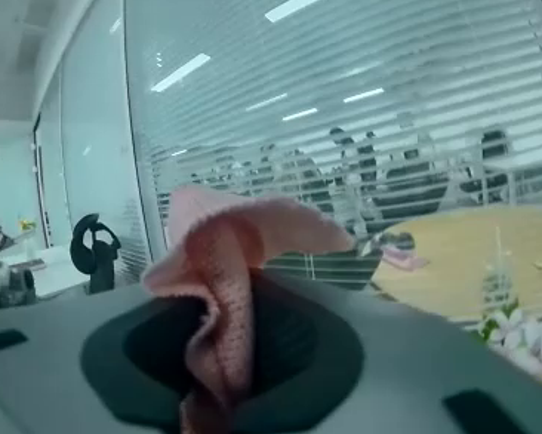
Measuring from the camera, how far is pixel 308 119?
0.374 metres

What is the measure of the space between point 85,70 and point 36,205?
2.651 m

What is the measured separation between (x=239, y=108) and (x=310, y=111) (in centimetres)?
15.6

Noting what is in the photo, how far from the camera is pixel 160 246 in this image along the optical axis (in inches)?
26.89

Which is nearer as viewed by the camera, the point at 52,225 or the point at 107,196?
the point at 107,196

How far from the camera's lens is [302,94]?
0.364 metres

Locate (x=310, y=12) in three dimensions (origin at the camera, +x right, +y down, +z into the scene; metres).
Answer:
(0.090, -0.361, 0.302)

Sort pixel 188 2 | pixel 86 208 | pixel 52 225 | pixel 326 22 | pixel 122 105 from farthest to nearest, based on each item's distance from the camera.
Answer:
pixel 52 225 > pixel 86 208 > pixel 122 105 > pixel 188 2 > pixel 326 22

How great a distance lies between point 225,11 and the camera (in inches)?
14.31

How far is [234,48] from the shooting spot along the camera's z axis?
0.386m

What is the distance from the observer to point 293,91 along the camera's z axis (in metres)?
0.368

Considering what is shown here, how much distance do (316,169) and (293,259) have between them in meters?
0.189

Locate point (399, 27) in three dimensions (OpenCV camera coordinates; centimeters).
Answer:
(22.1, -27.9, 25.7)

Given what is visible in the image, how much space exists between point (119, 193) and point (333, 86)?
0.799 metres

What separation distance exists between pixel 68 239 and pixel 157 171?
1.310 metres

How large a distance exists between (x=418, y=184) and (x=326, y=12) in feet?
1.085

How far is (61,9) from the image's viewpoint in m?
0.828

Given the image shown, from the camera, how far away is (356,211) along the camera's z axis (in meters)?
0.386

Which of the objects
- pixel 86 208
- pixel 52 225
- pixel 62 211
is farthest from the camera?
pixel 52 225

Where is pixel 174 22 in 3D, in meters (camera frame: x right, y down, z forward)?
(-0.258, -0.535, 0.429)

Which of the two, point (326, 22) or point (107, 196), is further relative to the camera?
point (107, 196)

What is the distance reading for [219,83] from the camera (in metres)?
0.429

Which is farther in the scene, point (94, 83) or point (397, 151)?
point (94, 83)
